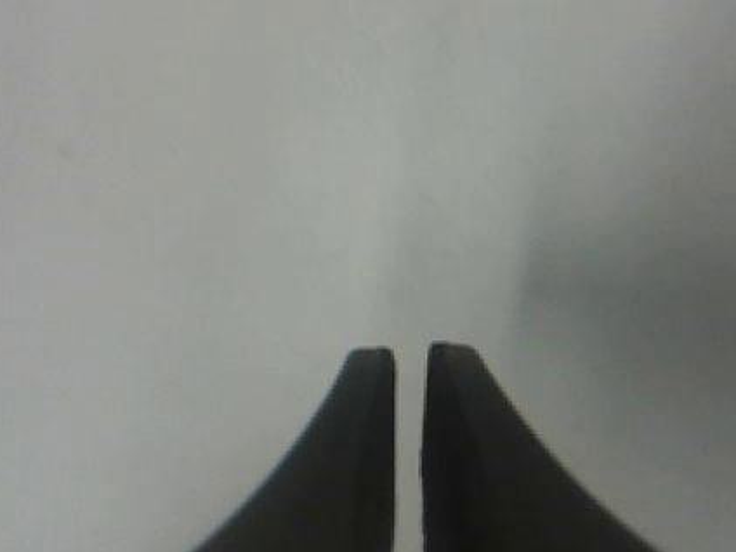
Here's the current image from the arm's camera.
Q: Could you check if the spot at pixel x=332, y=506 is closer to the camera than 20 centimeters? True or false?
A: True
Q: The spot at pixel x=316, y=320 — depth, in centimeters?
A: 19.2 centimeters
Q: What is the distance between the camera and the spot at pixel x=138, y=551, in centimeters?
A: 21.7 centimeters
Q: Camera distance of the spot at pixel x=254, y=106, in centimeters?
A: 18.9 centimeters
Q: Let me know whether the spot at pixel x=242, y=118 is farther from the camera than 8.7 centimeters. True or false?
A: True
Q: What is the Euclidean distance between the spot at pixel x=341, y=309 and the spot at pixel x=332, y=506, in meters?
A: 0.110 meters
